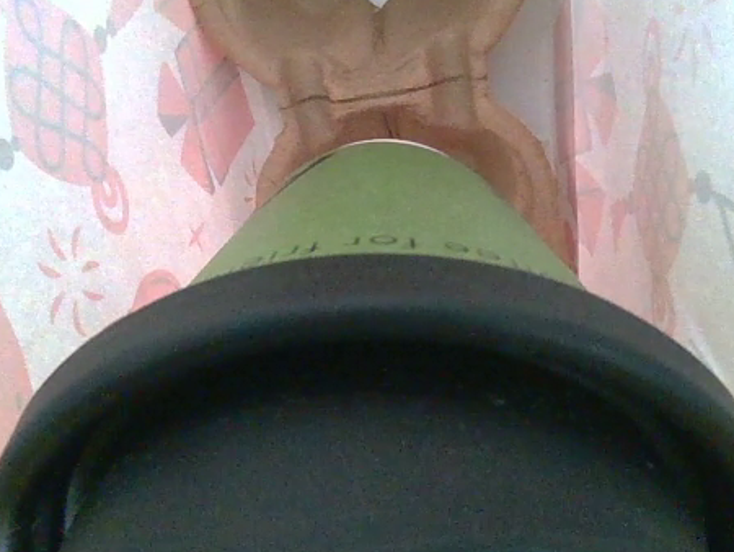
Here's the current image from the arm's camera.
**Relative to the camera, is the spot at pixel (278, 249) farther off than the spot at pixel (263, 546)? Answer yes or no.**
yes

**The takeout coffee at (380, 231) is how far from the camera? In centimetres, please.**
7.9

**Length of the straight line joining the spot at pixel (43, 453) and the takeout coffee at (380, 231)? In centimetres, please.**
4.4

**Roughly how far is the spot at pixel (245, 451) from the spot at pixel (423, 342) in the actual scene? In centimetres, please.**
1.9

